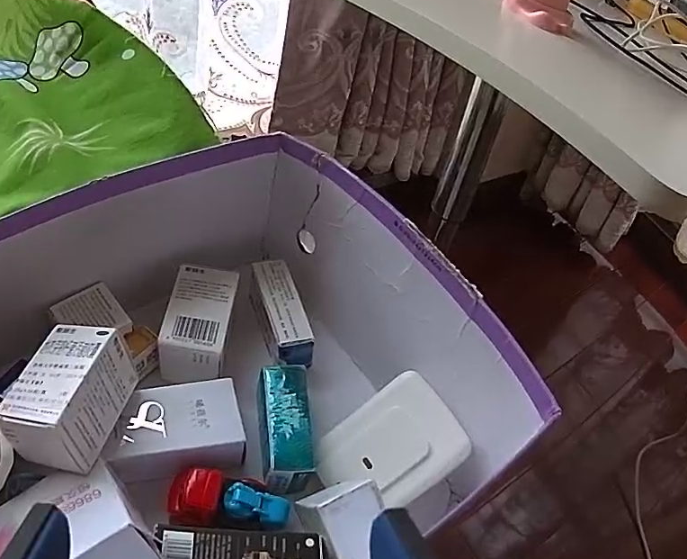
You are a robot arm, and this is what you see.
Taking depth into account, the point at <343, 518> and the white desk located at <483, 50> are 27.3 centimeters apart.
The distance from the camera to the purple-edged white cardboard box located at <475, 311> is 28.1 centimeters.
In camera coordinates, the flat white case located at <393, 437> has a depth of 30.1 centimeters.
